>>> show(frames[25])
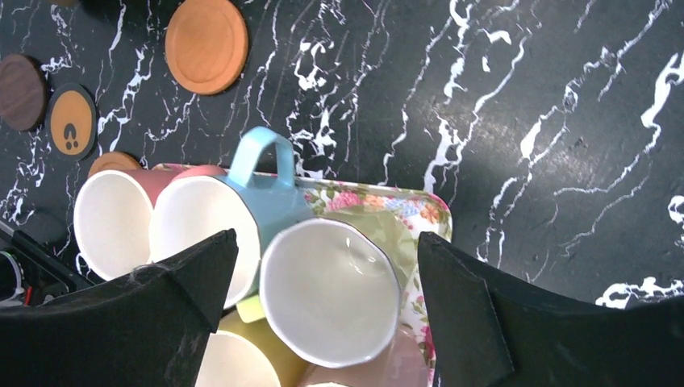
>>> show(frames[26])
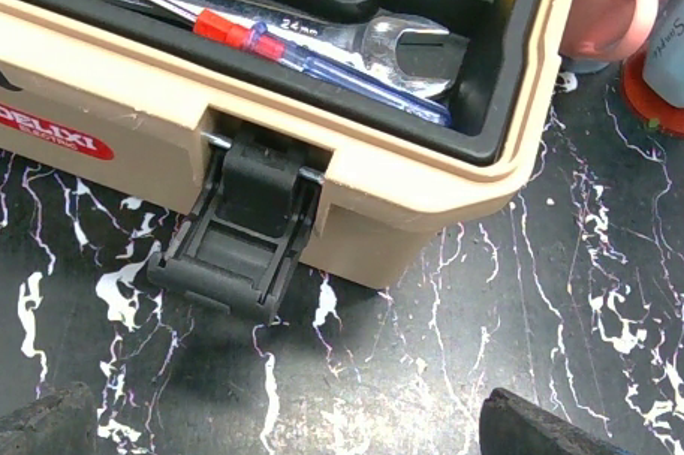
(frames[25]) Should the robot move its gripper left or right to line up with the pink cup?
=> left
